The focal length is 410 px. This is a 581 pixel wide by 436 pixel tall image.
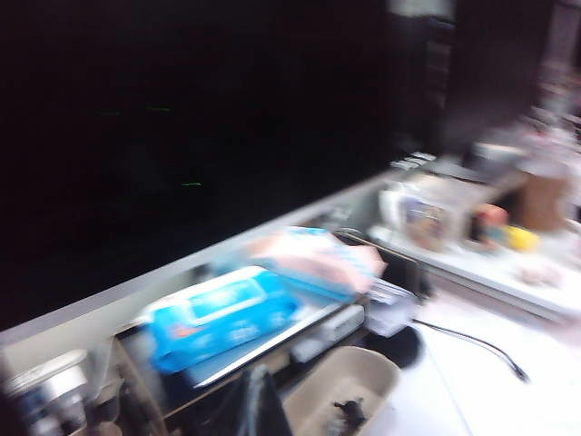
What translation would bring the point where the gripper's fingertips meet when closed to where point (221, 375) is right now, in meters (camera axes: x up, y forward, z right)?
(-0.160, 0.427, -0.088)

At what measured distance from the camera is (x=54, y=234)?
0.41 meters

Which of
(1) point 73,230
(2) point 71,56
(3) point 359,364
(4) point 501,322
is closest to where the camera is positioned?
(2) point 71,56

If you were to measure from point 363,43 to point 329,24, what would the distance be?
0.249ft

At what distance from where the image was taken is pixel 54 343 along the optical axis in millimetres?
615

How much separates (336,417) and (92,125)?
481mm

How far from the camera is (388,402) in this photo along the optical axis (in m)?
0.60

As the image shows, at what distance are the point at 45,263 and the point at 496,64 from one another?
913mm

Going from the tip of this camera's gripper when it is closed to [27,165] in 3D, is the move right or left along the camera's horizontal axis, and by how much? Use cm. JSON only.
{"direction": "left", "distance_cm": 23.4}

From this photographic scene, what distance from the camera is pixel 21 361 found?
0.59 metres

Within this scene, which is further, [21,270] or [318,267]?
[318,267]

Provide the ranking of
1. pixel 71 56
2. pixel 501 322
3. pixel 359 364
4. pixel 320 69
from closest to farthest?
pixel 71 56
pixel 320 69
pixel 359 364
pixel 501 322

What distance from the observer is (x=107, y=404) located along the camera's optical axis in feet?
1.86

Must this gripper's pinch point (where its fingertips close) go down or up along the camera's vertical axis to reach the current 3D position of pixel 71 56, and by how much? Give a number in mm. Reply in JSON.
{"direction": "up", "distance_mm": 181}

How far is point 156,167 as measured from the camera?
449 millimetres

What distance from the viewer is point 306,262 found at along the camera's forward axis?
64.8 cm

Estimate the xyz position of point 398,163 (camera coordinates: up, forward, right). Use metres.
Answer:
(0.100, 0.738, 0.180)

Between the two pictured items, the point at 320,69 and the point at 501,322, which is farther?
the point at 501,322

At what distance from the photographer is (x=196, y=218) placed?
1.647 ft

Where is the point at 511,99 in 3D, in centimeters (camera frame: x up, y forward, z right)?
(28.5, 98.9, 50.9)

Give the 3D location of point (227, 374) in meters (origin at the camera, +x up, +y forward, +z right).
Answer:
(-0.198, 0.526, -0.090)

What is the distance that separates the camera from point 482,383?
61.8cm

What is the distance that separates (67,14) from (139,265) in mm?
258

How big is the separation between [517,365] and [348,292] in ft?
0.96

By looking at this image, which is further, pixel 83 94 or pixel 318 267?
pixel 318 267

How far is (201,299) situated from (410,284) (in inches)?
14.90

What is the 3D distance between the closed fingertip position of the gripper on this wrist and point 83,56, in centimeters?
37.9
